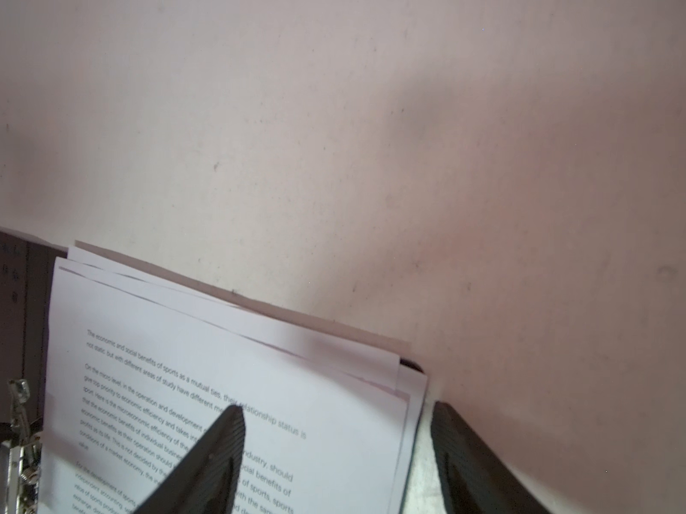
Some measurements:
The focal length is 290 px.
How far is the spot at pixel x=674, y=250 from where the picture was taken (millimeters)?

It's about 79 mm away.

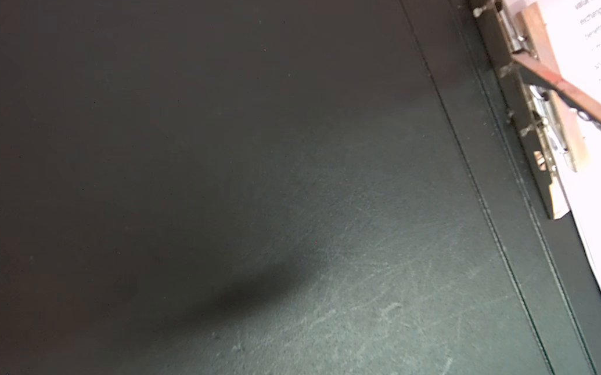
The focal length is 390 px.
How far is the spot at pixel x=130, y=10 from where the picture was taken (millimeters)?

It's about 131 mm away.

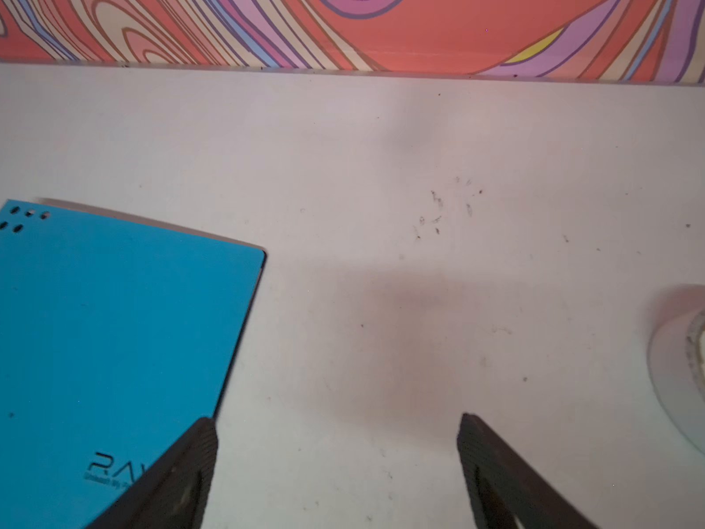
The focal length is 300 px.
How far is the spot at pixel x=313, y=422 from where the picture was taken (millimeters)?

It's about 187 mm away.

